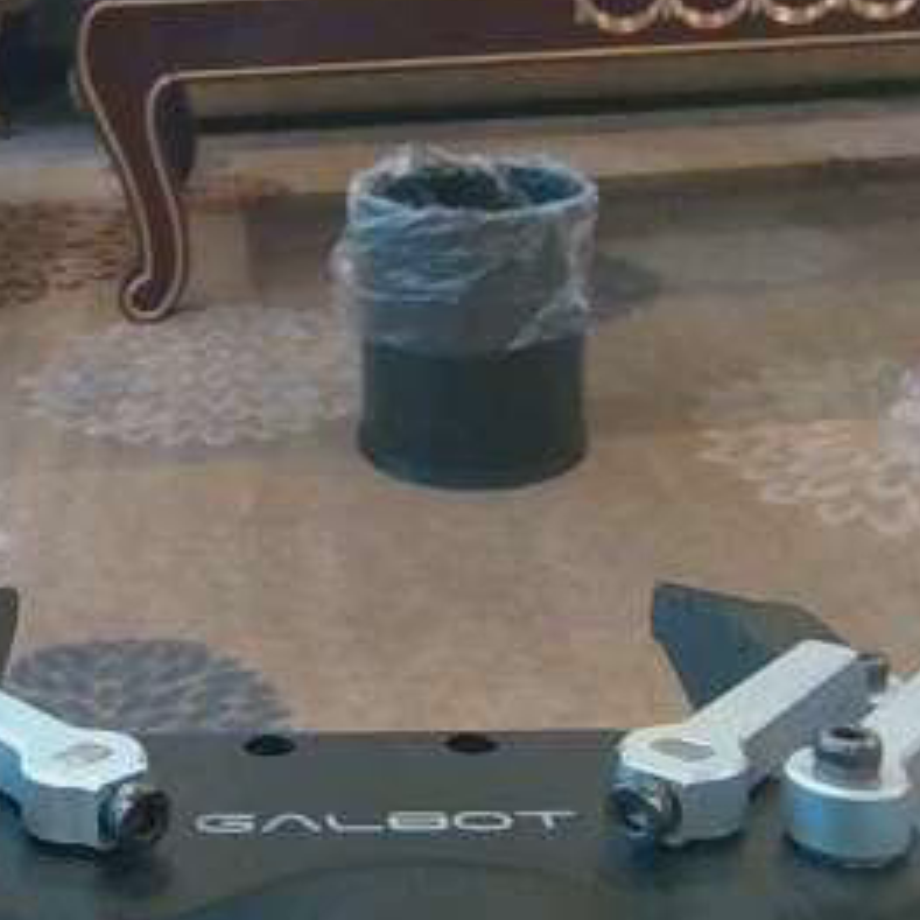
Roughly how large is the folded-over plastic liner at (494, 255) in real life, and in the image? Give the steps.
Real span ≈ 22.2 cm
Opposite edges: (338, 245), (589, 262)
Span in pixels = √((589 − 338)² + (262 − 245)²) = 252 px
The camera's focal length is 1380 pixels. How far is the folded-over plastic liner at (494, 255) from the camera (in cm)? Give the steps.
Distance from the camera = focal length × real span / span in pixels = 1380 × 22.2 / 252 = 121.6 cm
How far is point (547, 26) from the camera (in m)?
1.696
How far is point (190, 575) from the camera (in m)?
1.147
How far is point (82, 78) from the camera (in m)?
1.688
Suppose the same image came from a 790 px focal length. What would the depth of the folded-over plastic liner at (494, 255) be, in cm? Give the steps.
Distance from the camera = focal length × real span / span in pixels = 790 × 22.2 / 252 = 69.6 cm
